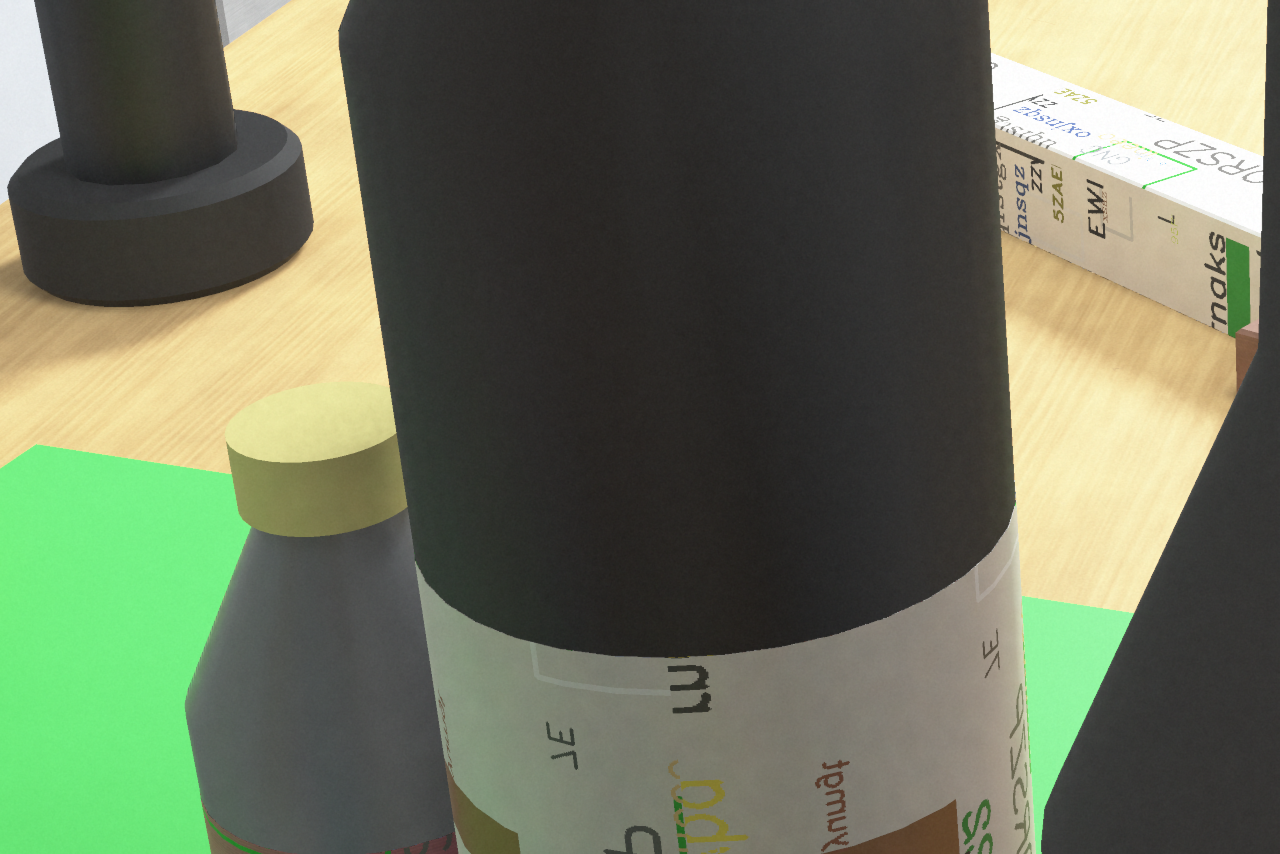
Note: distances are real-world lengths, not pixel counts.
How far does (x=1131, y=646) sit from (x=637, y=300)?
11.1 cm

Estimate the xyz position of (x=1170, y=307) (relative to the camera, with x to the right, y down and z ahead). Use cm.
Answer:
(15.3, -3.4, 87.8)

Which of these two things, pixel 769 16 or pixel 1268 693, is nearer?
pixel 1268 693

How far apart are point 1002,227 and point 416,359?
21.86 inches

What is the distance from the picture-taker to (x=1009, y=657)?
0.436m

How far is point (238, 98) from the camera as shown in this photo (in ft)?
3.751

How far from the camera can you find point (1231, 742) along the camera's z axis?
273 mm

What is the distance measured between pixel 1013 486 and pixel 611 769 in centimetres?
7.1

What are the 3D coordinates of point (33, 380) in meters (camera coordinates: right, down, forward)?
(-0.182, -0.014, 0.917)

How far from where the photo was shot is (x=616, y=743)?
0.414 metres

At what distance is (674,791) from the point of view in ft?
1.363

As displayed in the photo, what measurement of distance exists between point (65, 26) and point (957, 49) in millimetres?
599

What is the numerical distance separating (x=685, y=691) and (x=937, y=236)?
6.9 centimetres

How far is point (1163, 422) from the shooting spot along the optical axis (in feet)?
2.664

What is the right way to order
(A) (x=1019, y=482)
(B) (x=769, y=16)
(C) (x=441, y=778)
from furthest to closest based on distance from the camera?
(A) (x=1019, y=482) > (C) (x=441, y=778) > (B) (x=769, y=16)

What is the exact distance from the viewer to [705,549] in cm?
39.9

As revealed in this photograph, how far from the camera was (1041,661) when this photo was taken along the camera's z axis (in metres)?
0.704

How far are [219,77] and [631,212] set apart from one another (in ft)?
2.001

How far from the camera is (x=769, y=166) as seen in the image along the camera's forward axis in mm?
378

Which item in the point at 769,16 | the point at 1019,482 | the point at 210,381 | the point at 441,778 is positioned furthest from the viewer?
the point at 210,381

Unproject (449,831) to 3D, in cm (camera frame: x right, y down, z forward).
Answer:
(-3.0, 6.5, 48.8)

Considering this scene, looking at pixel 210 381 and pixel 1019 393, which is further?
pixel 210 381

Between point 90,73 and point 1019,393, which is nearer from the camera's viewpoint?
point 1019,393
